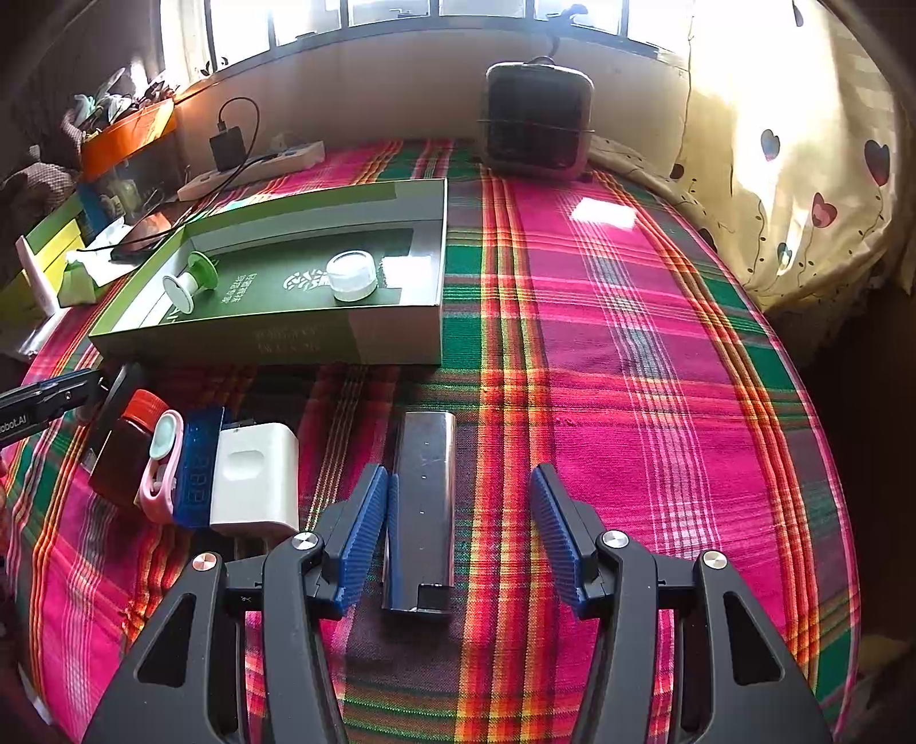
To get the small dark heater @ (536, 123) over to the white adapter @ (255, 478), would it have to go right or left in the image?
1: right 2: left
Answer: 2
Relative to where the dark metallic bar @ (424, 510) is, is the small dark heater @ (536, 123) closer to the lens or farther from it?
1: closer 2: farther
Answer: 2
From this view, does the dark metallic bar @ (424, 510) appear wider than 5.1 centimeters?
1: Yes 2: No
Answer: 2
For the white adapter @ (255, 478) to end up at the dark metallic bar @ (424, 510), does it shift right or left?
1: right 2: left
Answer: 1
Starting at the white adapter @ (255, 478) in the picture, would you move down or up to reach the small dark heater @ (536, 123)?
1: down 2: up
Answer: 2
In the photo, compared with the small dark heater @ (536, 123), is the dark metallic bar @ (424, 510) down or up?
1: down 2: up
Answer: 1
Moving the white adapter @ (255, 478) so it sits at the small dark heater @ (536, 123): farther from the camera, or closer to the camera?
1: farther 2: closer
Answer: 1
